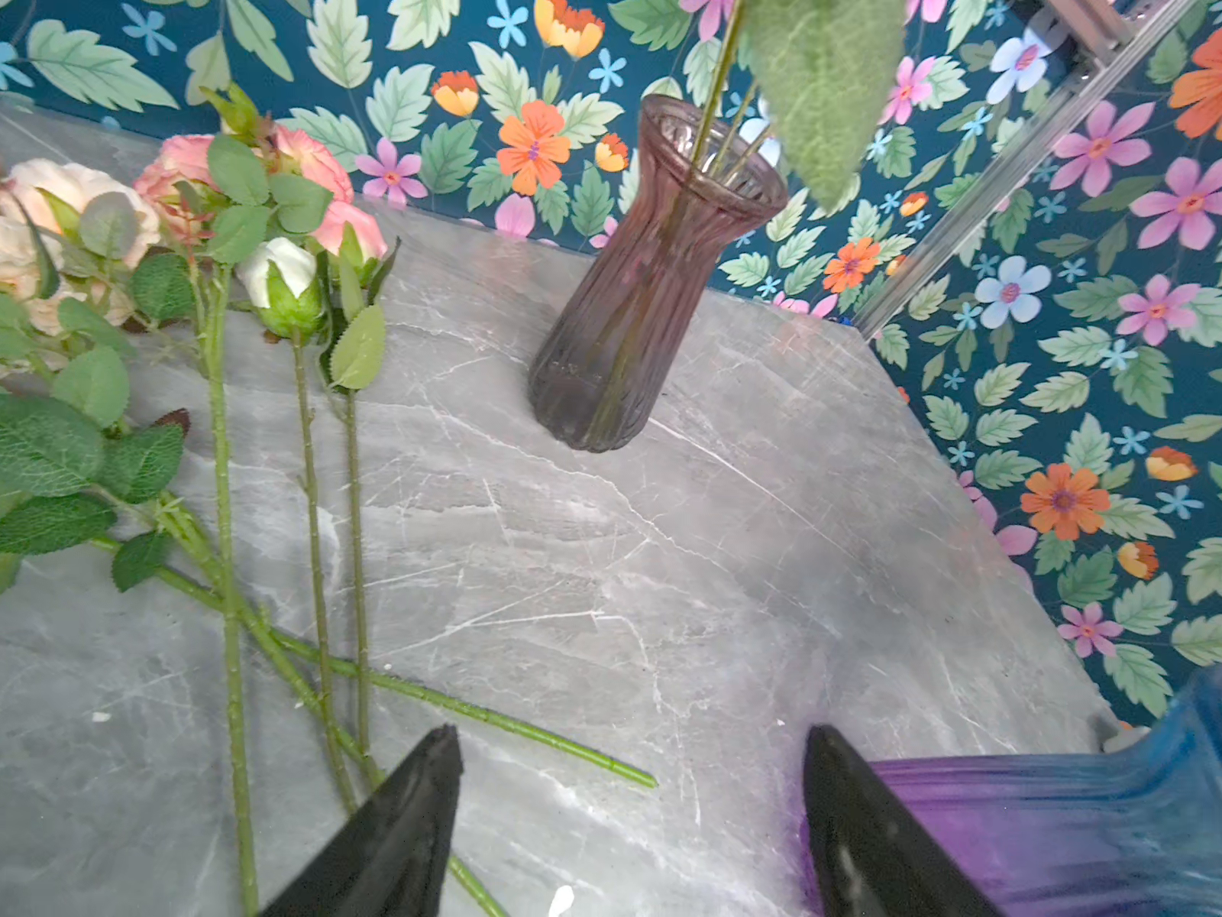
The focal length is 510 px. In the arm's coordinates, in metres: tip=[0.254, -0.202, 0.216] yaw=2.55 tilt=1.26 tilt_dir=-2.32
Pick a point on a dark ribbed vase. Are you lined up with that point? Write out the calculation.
Dark ribbed vase: at (597, 377)
Spot straight below the gripper: (437, 882)
Offset right in the picture ≈ 0.028 m
Offset up in the picture ≈ 0.266 m
Picture right, in the arm's axes = (cos(yaw), sin(yaw)) = (cos(2.55), sin(2.55)) = (-0.830, 0.558)
Picture up, in the arm's axes = (-sin(yaw), cos(yaw)) = (-0.558, -0.830)
Move = offset right × picture right + offset up × picture up = 0.028 × (-0.830, 0.558) + 0.266 × (-0.558, -0.830) = (-0.172, -0.205) m
New position = tip + move = (0.254, -0.202) + (-0.172, -0.205) = (0.082, -0.407) m
Length of the move = √((-0.172)² + (-0.205)²) = 0.268 m
Lined up (within 0.02 m)? 0.268 ≥ 0.02, so no
